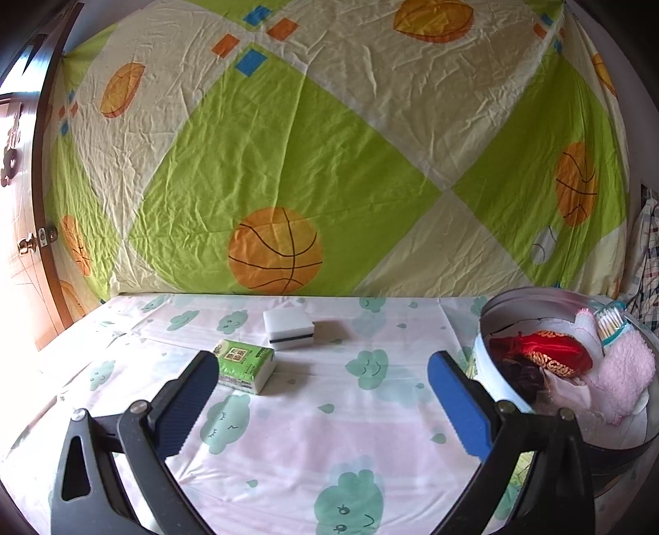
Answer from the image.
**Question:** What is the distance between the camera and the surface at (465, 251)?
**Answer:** 0.350 meters

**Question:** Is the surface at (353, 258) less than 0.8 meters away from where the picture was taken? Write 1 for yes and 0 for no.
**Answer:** 1

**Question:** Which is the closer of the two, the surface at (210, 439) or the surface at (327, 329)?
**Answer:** the surface at (210, 439)

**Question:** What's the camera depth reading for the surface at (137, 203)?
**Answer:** 0.349 meters

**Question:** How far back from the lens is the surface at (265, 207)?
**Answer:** 0.333 meters

